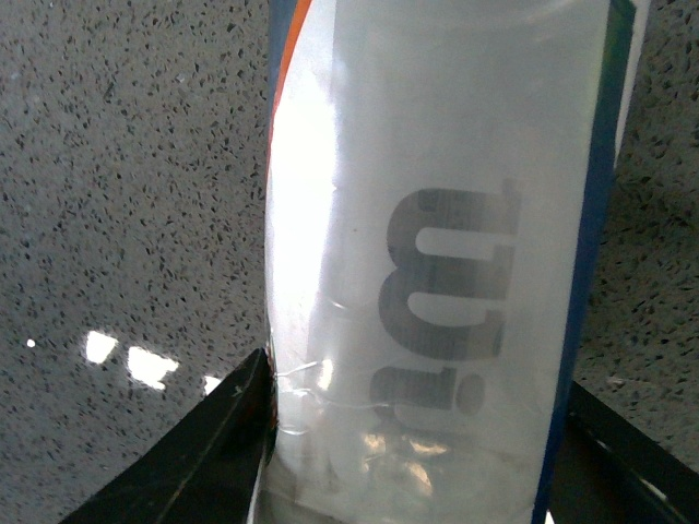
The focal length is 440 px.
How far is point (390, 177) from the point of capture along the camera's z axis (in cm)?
6.9

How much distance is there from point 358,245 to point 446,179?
17mm

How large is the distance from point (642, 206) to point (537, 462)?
0.264 ft

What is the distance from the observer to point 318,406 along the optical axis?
0.070 meters

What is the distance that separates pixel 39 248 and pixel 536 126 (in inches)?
7.38

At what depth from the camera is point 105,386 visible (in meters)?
0.171

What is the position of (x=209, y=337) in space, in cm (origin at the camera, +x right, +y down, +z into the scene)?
(-5.0, 2.5, 15.5)

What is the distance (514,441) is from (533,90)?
5.5cm

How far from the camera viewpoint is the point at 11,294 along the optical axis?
17.9 centimetres

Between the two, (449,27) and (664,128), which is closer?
(449,27)

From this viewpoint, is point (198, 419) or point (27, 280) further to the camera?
point (27, 280)

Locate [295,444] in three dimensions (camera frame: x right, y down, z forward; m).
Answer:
(-0.009, 0.030, 0.073)

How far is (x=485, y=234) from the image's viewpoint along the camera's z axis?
67 millimetres

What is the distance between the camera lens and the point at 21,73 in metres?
0.172

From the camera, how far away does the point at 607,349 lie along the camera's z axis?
121mm

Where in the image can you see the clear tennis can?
[437,274]

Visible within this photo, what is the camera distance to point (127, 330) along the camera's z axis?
0.165 metres

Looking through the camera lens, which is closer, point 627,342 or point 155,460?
point 155,460
